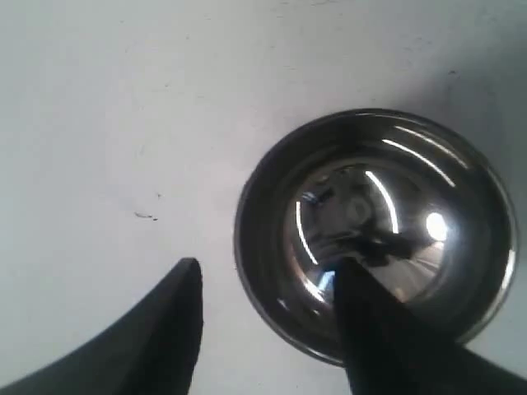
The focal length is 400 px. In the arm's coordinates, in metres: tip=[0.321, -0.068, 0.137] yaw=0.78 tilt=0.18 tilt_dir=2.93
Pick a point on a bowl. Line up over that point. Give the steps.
Bowl: at (387, 190)
Going straight down, the gripper lands at: (280, 215)
Error right in the picture ≈ 0.049 m
Error up in the picture ≈ 0.012 m
Picture right, in the arm's axes = (cos(yaw), sin(yaw)) = (cos(0.78), sin(0.78)) = (0.711, 0.703)
Picture up, in the arm's axes = (-sin(yaw), cos(yaw)) = (-0.703, 0.711)
Move = error right · picture right + error up · picture up = 0.049 · (0.711, 0.703) + 0.012 · (-0.703, 0.711) = (0.026, 0.043) m
Target = tip + move = (0.321, -0.068) + (0.026, 0.043) = (0.347, -0.025) m
Length of the move = √(0.026² + 0.043²) = 0.050 m
Lined up before the move (within 0.02 m)? 0.050 ≥ 0.02, so no
